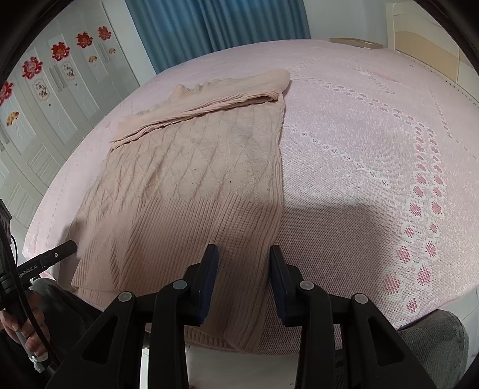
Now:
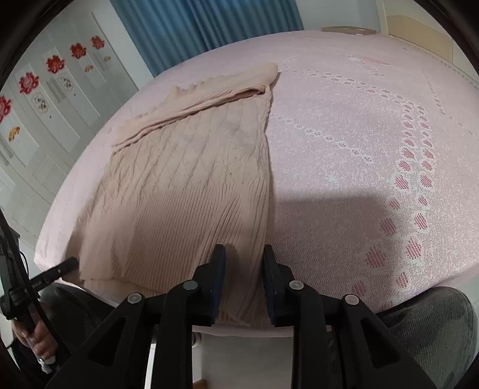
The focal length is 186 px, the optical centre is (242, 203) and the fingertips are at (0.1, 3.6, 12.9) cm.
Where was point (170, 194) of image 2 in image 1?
[175, 203]
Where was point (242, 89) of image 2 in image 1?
[254, 94]
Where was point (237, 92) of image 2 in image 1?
[248, 97]
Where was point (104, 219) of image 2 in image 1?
[102, 221]
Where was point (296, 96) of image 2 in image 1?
[310, 107]
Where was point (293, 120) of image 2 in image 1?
[308, 133]
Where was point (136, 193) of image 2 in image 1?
[139, 196]
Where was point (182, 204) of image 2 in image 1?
[189, 216]
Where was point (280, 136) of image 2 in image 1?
[296, 150]
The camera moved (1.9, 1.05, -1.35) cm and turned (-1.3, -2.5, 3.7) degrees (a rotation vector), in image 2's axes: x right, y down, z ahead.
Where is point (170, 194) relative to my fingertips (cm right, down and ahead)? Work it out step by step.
Same point in image 1: (175, 203)
Lens distortion: too large to triangulate
Depth by eye: about 18.4 cm
Right of the camera: about -7.6 cm
Down from the camera: about -0.9 cm
Offset = (right, down, depth) - fingertips = (-7.6, -0.9, 18.4) - (0.1, 3.6, 12.9) = (-7.7, -4.5, 5.5) cm
Between the fingers? no
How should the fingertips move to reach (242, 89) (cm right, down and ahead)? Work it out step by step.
Same point in image 1: (254, 94)
Lens distortion: too large to triangulate
Depth by eye: about 26.3 cm
Right of the camera: about -0.1 cm
Down from the camera: about -18.8 cm
Offset = (right, down, depth) - fingertips = (-0.1, -18.8, 26.3) - (0.1, 3.6, 12.9) = (-0.2, -22.4, 13.4) cm
Between the fingers? no
